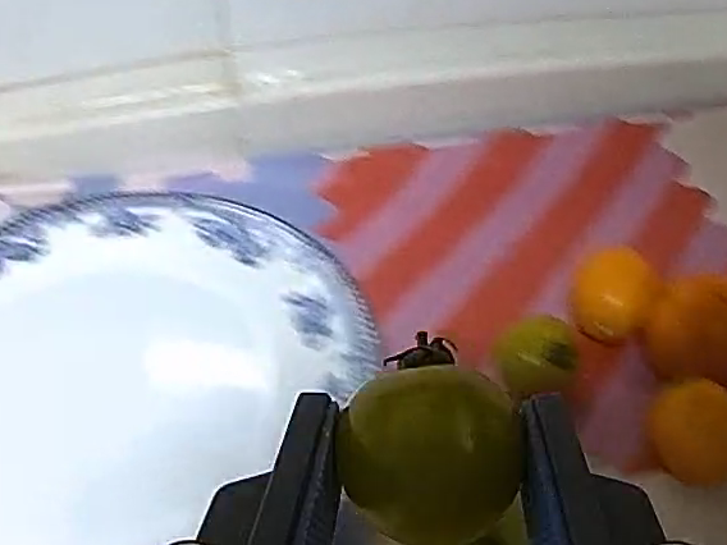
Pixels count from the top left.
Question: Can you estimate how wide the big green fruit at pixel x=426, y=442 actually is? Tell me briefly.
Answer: The width across the big green fruit at pixel x=426, y=442 works out to 2.8 centimetres.

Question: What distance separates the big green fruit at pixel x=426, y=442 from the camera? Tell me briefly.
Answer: The depth of the big green fruit at pixel x=426, y=442 is 10.7 centimetres.

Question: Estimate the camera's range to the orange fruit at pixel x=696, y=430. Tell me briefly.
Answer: The orange fruit at pixel x=696, y=430 appears at a camera distance of 23.0 centimetres.

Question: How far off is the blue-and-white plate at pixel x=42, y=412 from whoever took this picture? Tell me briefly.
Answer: From the viewpoint of this photo, the blue-and-white plate at pixel x=42, y=412 is 25.9 centimetres away.

